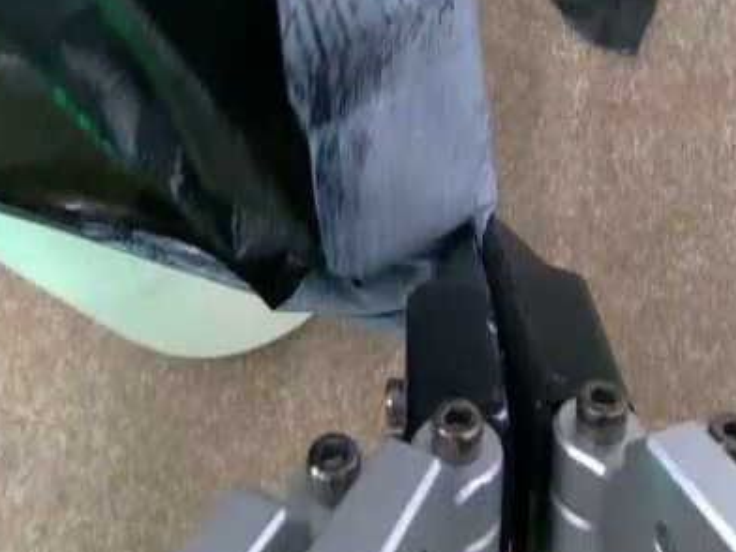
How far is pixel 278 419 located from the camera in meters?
0.330

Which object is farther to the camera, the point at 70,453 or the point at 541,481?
the point at 70,453

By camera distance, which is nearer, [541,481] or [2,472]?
[541,481]

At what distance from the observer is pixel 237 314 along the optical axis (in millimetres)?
293

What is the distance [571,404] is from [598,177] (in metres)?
0.285

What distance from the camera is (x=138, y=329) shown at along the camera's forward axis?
0.310 metres

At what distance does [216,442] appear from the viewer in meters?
0.330

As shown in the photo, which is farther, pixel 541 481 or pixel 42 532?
pixel 42 532

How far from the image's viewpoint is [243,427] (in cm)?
33.1

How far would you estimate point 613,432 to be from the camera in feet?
0.282

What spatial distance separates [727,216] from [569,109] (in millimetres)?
102

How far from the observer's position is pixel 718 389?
311 millimetres

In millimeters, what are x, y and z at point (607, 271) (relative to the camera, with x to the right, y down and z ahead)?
(135, -2, 335)

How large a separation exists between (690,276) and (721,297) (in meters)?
0.019

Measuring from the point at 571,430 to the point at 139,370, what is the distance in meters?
0.300

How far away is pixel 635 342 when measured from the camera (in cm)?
32.2

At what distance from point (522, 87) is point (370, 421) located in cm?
17.9

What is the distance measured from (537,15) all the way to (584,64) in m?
0.039

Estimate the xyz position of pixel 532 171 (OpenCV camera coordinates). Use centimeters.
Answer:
(9.8, -4.7, 35.5)

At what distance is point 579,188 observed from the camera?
0.349 meters

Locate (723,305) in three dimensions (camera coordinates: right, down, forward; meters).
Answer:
(0.197, 0.012, 0.322)
